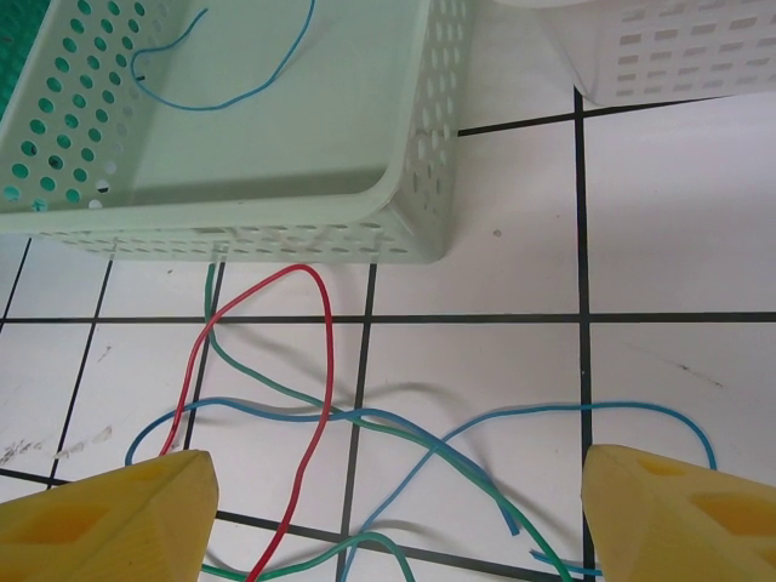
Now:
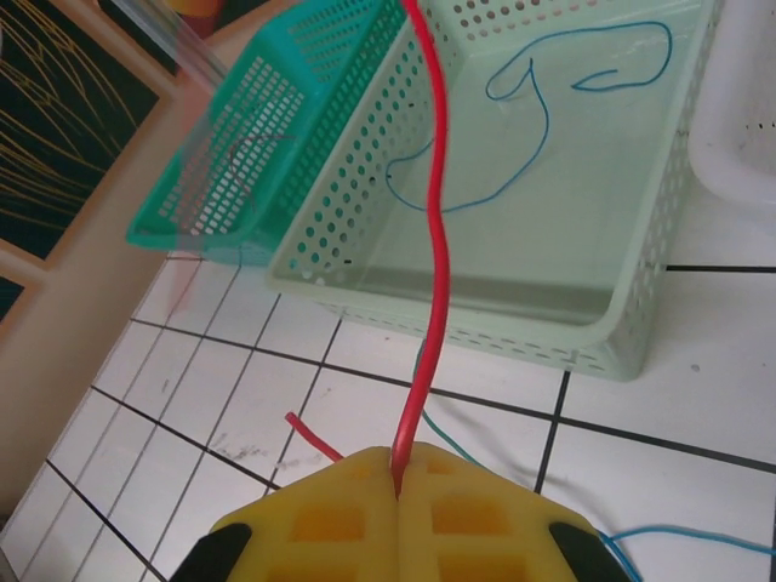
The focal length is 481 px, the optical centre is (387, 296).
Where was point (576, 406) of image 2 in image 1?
[386, 300]
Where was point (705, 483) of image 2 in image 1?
[518, 350]
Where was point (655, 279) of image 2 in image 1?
[446, 145]
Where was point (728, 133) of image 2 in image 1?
out of view
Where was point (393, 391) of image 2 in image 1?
[184, 331]
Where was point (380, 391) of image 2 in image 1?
[168, 334]
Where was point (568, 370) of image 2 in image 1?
[373, 262]
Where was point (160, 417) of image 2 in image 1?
out of view
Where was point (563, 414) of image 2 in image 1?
[374, 312]
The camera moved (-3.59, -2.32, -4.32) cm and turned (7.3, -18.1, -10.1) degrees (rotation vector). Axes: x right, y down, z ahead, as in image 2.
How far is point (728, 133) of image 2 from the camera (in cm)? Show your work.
Match in image 1: out of view, so can't triangulate
Estimated depth ≈ 18.1 cm
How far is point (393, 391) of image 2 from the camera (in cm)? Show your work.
Match in image 1: (184, 331)
Lens distortion: small
Corrected for the turn = (184, 331) rotated by (-7.3, 18.1, 10.1) degrees = (337, 367)
Parallax in x = 337 - 393 = -56 px
Pixels from centre = 337 - 387 = -50 px
Depth = (focal length · move right - pixels from centre · move ahead) / parallax = (481 · (-3.59) - (-50) · (-4.32)) / (-56) = (-1726.79 - 216) / (-56) = -1942.79 / (-56) = 34.7 cm
